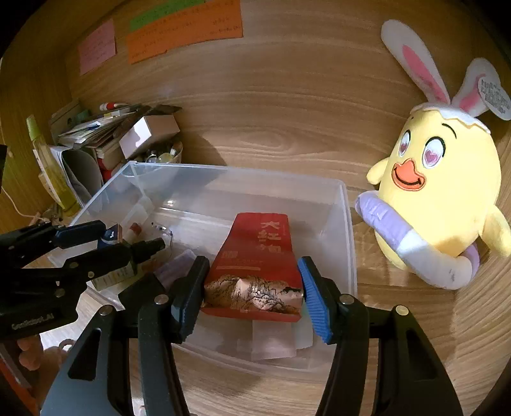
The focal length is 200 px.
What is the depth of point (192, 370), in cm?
12.1
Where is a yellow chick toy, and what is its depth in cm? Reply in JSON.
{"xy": [417, 184], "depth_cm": 11.9}
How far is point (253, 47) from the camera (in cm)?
17.9
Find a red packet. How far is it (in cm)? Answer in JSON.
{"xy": [254, 277], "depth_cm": 10.3}
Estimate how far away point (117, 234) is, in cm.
14.5
